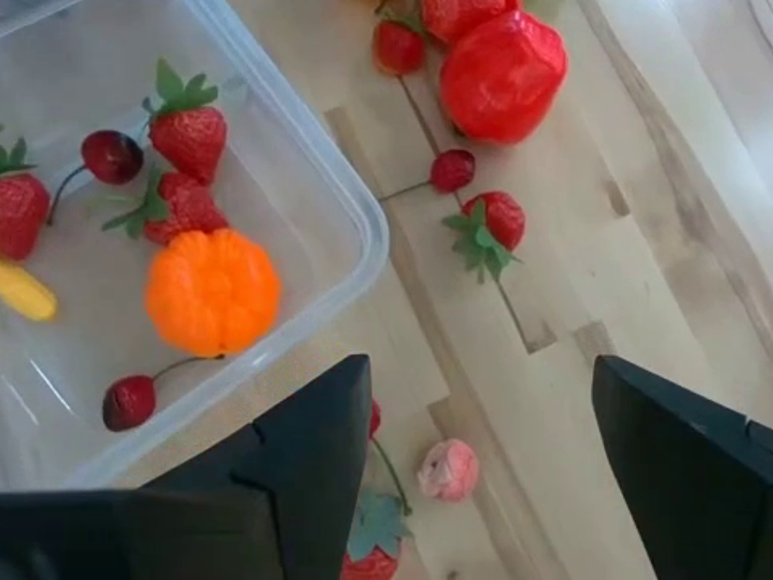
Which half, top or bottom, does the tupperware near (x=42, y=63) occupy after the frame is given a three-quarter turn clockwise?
bottom
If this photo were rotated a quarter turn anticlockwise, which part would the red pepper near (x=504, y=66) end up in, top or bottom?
top
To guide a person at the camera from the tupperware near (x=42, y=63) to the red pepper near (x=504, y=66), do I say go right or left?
right
